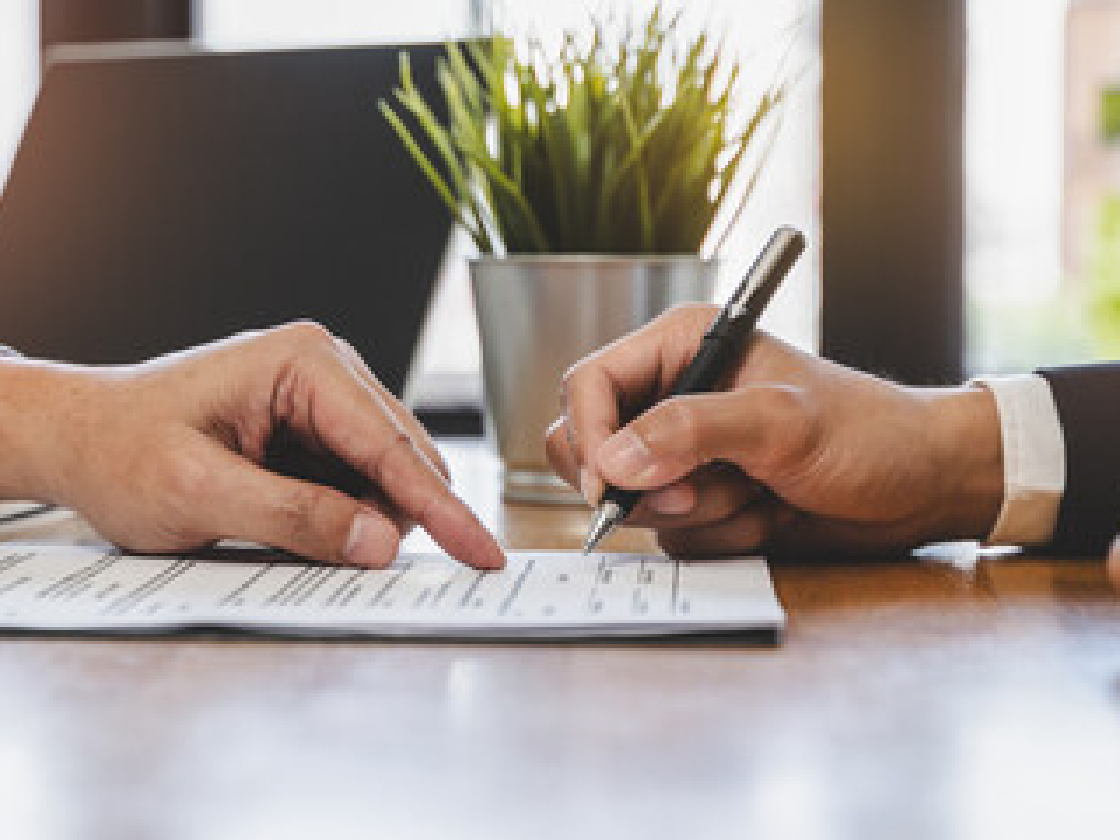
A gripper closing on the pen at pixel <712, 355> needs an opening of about 0.012 m.
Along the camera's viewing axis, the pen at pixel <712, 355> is 0.881 m out.
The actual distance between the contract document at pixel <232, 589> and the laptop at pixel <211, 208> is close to 0.481 m.
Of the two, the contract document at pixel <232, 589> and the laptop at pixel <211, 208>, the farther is the laptop.
